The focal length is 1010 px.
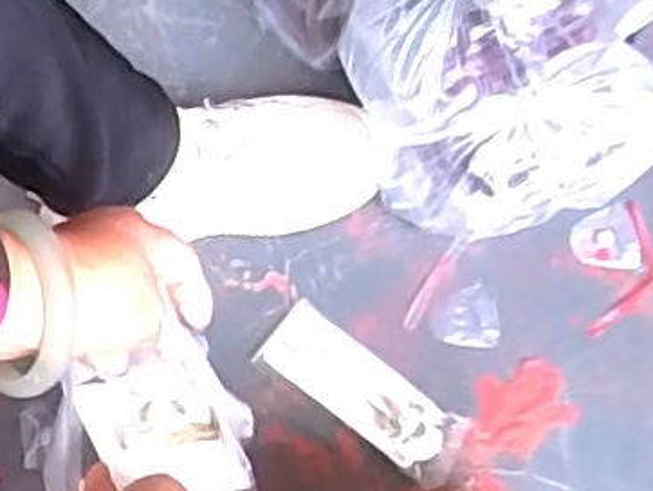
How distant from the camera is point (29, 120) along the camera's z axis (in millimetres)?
495

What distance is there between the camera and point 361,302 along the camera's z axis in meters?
0.707

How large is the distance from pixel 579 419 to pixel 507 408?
0.050 m

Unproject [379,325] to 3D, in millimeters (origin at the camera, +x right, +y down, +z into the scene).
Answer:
(36, 56, 703)

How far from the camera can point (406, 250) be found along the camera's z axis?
0.716m

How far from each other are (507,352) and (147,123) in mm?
298

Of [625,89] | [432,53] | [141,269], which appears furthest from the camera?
[625,89]

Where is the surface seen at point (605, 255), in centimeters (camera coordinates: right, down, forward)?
(19.3, 0.8, 72.6)

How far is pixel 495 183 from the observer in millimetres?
663

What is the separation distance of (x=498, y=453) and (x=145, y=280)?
1.162 feet

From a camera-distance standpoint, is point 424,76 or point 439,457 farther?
point 439,457

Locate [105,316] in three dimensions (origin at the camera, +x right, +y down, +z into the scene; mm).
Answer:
(-88, 28, 396)

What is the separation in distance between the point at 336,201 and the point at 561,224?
0.161 m

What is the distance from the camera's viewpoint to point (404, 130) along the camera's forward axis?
62.9cm

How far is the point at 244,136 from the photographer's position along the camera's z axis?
65.6 cm

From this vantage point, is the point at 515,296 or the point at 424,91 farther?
the point at 515,296

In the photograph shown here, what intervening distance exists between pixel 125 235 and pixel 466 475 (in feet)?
1.146

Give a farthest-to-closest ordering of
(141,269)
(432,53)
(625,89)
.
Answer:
(625,89) → (432,53) → (141,269)

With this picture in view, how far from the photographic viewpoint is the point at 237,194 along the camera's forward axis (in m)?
0.674

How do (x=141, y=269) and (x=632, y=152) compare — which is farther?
(x=632, y=152)

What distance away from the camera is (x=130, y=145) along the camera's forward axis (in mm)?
565

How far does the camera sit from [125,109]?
0.554 m

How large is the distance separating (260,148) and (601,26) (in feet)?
0.705
